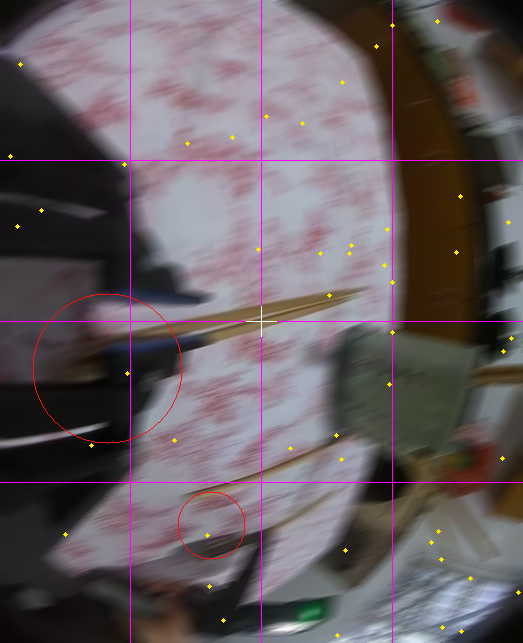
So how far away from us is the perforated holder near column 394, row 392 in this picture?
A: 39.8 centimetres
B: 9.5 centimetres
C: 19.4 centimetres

C: 19.4 centimetres

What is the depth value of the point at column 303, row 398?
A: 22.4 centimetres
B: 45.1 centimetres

A: 22.4 centimetres

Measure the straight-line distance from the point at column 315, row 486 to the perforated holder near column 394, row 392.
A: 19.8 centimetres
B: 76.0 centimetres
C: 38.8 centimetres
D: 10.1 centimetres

A: 19.8 centimetres

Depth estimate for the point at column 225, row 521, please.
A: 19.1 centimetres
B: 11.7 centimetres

A: 19.1 centimetres

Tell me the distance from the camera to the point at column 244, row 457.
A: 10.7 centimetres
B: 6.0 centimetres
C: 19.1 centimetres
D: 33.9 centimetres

C: 19.1 centimetres

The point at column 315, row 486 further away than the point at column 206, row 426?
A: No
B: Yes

B: Yes

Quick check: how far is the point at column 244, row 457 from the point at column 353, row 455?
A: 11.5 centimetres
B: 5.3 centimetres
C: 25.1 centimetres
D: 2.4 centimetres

C: 25.1 centimetres

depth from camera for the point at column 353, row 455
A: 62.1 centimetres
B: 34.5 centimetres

B: 34.5 centimetres

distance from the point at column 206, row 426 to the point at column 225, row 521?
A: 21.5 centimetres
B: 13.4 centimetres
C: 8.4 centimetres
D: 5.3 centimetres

B: 13.4 centimetres

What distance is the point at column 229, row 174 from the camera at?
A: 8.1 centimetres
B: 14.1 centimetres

B: 14.1 centimetres

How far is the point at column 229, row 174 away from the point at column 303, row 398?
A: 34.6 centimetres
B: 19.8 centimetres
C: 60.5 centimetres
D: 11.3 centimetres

B: 19.8 centimetres

